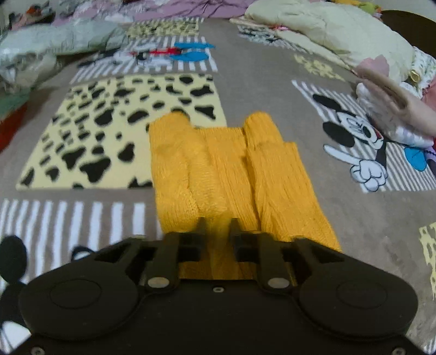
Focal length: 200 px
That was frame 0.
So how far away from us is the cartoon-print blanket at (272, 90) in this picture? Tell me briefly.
Roughly 14 inches.
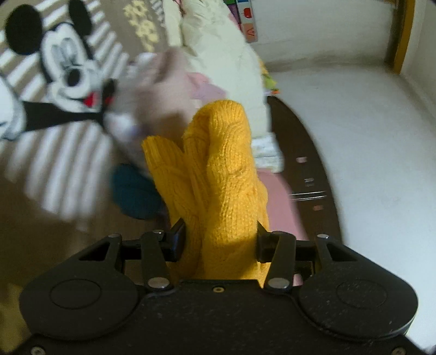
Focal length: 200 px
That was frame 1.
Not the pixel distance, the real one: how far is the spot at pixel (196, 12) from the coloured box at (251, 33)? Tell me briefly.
Roughly 37 inches in a straight line.
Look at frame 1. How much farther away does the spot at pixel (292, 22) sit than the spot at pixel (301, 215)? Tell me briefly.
By about 13 inches.
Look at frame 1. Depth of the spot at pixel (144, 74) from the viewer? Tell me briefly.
Maybe 9 inches.
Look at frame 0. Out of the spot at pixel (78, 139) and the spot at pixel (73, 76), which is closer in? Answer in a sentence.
I'd say the spot at pixel (78, 139).
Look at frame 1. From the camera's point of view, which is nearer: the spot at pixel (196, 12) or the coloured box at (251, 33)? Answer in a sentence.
It's the spot at pixel (196, 12).
